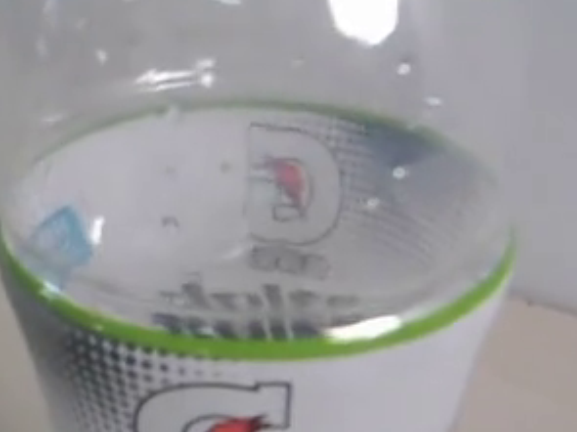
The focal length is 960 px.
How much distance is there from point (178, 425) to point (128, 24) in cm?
32.8

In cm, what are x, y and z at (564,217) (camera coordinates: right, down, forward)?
(10.0, 0.1, 35.2)

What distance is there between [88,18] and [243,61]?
0.086 metres

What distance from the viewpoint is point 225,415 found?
0.109 m

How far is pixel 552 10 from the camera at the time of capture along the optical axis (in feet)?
1.039

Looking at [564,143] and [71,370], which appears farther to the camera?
[564,143]

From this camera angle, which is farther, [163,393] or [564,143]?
[564,143]

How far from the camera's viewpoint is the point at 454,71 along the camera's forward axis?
0.344 meters

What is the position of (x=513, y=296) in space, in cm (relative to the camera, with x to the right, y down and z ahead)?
(8.8, 3.2, 38.0)

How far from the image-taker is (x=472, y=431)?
30.8cm

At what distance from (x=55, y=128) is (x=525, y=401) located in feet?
0.887

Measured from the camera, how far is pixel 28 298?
0.116 m

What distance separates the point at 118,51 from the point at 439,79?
154 mm

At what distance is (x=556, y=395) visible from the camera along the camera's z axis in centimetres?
32.4

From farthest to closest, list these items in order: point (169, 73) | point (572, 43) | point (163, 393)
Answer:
point (169, 73) > point (572, 43) > point (163, 393)

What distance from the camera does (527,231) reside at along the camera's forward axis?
0.363m

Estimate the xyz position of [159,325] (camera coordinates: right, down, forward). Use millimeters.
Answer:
(-14, 12, 106)

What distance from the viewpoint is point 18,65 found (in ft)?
1.566

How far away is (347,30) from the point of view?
0.357 metres

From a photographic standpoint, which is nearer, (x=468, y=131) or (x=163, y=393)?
(x=163, y=393)

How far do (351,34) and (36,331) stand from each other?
10.18 inches

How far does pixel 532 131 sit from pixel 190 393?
25.7cm

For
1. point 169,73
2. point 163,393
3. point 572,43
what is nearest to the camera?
point 163,393
